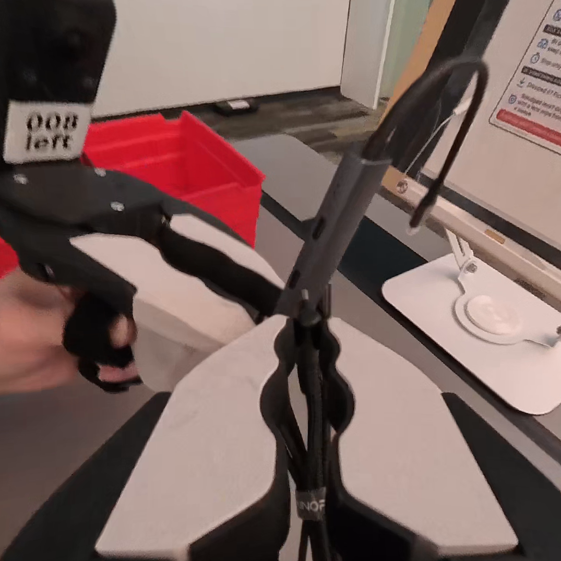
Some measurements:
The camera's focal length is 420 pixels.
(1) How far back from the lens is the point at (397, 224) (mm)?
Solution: About 623 millimetres
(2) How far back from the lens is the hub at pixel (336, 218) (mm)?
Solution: About 135 millimetres
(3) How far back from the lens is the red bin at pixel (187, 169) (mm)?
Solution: About 647 millimetres
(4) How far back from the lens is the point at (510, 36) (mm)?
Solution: About 345 millimetres
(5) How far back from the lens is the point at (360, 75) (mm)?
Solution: About 3408 millimetres
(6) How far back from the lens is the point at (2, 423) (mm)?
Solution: About 352 millimetres
